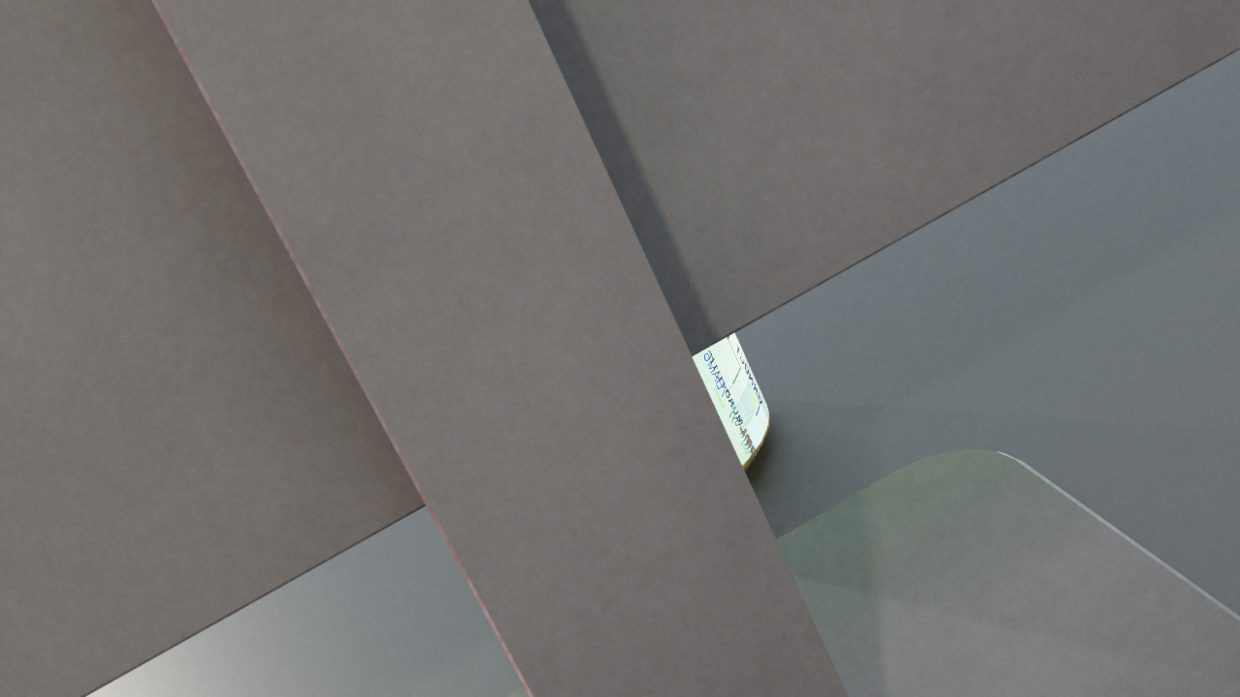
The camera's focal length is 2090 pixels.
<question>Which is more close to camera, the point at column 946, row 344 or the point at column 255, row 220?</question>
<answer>The point at column 255, row 220</answer>
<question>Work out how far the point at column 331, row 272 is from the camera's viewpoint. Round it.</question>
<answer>Approx. 36 cm</answer>
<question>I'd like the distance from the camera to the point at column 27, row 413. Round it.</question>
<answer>Approx. 37 cm</answer>
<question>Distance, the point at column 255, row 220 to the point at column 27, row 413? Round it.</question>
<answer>Approx. 5 cm</answer>
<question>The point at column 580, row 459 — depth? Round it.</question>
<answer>Approx. 38 cm</answer>
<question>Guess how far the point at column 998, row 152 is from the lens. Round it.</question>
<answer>Approx. 42 cm</answer>
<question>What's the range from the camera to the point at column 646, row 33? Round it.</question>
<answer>Approx. 39 cm</answer>
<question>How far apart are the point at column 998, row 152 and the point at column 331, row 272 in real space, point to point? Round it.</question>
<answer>Approx. 14 cm</answer>
